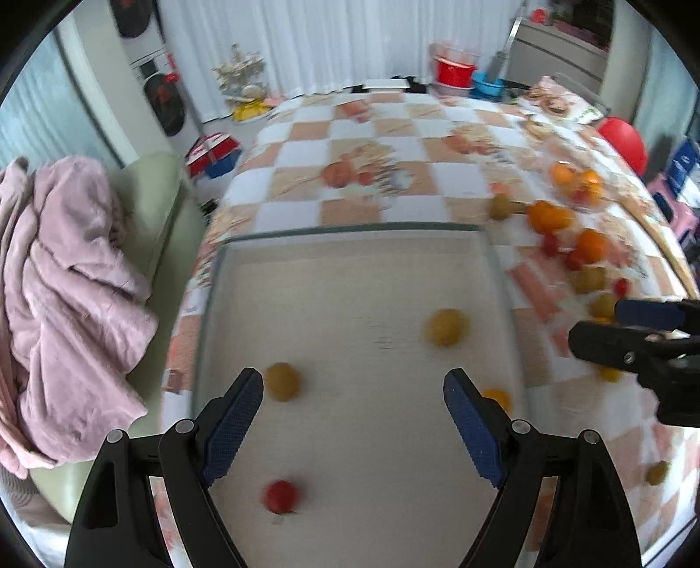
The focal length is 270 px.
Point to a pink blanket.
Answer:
(65, 284)

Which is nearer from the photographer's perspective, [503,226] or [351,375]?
[351,375]

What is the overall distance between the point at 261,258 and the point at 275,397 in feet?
0.390

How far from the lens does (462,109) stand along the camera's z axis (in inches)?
14.41

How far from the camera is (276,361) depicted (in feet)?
0.608

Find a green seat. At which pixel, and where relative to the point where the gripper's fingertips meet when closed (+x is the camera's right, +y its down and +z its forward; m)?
[171, 209], offset (-0.462, -0.262, 0.419)

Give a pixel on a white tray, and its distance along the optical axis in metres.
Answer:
(350,271), 0.216 metres

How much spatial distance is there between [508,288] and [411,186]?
146 mm

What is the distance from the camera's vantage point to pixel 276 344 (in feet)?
0.628

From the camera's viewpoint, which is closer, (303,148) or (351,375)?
(351,375)

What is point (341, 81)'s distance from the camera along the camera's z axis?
1646mm

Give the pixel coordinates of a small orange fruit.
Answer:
(496,398)

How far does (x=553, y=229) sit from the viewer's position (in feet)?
0.692

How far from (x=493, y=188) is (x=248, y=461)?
0.351m

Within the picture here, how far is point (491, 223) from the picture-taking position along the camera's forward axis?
23.7 cm

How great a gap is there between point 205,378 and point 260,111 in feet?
7.087

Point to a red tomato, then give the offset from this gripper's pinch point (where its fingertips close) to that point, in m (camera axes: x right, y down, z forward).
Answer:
(282,496), offset (-0.042, 0.085, -0.004)

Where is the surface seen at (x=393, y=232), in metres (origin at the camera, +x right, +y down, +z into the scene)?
(0.032, -0.050, 0.199)

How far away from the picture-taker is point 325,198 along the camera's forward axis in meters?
0.268

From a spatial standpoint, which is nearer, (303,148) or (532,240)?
(532,240)

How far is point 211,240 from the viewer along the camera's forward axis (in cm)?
24.7

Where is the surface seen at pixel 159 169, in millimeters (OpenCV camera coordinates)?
(-503, -338, 511)
